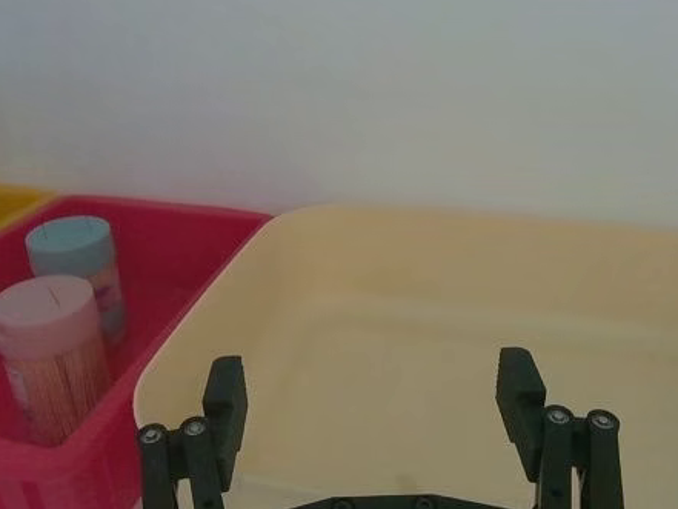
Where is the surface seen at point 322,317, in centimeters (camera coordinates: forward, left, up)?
(42.5, 1.2, -4.4)

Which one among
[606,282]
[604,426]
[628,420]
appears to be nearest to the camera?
[604,426]

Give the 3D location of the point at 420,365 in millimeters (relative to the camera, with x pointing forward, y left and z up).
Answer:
(387, -52, -70)

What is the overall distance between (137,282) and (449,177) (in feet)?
0.805

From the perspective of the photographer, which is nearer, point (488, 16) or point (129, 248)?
point (488, 16)

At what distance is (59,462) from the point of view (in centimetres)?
23.0

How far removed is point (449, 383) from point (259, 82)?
0.777ft

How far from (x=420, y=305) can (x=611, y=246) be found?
0.133 meters

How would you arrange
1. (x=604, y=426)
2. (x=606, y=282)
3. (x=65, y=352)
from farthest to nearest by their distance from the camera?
(x=606, y=282), (x=65, y=352), (x=604, y=426)

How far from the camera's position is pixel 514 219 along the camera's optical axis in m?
0.399

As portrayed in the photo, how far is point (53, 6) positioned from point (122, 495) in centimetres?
33.8

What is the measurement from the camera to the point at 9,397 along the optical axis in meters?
0.354

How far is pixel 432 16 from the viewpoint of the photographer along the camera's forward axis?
36.6 cm

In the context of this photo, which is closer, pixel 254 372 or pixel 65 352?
pixel 65 352

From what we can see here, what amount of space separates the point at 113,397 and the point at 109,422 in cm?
1.4

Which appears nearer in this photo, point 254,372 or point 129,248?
point 254,372

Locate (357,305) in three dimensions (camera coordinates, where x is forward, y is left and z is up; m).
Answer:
(0.436, -0.013, -0.036)

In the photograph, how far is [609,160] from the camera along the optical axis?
0.378 m

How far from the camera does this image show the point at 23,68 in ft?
1.469

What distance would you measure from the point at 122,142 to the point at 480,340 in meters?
0.301

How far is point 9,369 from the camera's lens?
300 mm

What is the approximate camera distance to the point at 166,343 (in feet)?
0.907

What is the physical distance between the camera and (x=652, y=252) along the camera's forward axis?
1.267 feet
